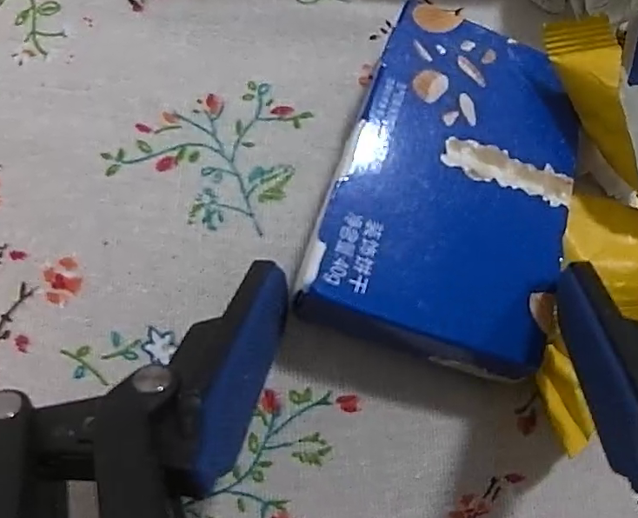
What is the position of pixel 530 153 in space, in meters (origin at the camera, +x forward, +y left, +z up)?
(0.127, -0.054, 0.026)

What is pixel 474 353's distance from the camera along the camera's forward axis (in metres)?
0.114

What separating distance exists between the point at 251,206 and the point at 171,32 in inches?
2.37

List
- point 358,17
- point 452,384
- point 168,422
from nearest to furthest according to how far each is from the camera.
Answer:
point 168,422, point 452,384, point 358,17

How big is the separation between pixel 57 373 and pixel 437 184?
0.336 ft

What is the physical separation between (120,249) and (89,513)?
0.066m

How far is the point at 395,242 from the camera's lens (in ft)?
0.382

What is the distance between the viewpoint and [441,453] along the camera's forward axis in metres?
0.125

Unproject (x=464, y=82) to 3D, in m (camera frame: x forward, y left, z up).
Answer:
(0.130, -0.038, 0.046)

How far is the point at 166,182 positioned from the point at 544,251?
0.316ft

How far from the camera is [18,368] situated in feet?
0.377

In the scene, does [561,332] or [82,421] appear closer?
[82,421]

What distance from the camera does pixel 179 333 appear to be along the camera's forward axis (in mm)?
125

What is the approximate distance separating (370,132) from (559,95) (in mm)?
58

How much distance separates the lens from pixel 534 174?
12.6 cm

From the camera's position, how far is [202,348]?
0.094 metres

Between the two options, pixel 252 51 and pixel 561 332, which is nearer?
pixel 561 332

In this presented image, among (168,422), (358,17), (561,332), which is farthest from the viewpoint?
(358,17)

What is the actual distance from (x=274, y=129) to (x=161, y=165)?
33 mm

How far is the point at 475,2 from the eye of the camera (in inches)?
6.62

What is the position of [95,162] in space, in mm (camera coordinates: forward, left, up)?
(133, 60, 22)

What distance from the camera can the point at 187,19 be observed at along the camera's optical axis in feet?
0.487

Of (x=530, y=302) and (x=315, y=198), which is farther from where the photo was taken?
(x=315, y=198)
